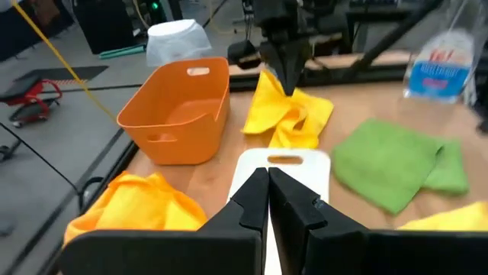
gripper line to the yellow towel at (467, 218), vertical (wrist cam) ... down by 0.150m
the yellow towel at (467, 218) side-to-side offset ... right by 0.277m
tool tip to the green towel at (390, 160) ... 0.383m
the cloth at (295, 114) horizontal offset from tool tip ... right by 0.086m
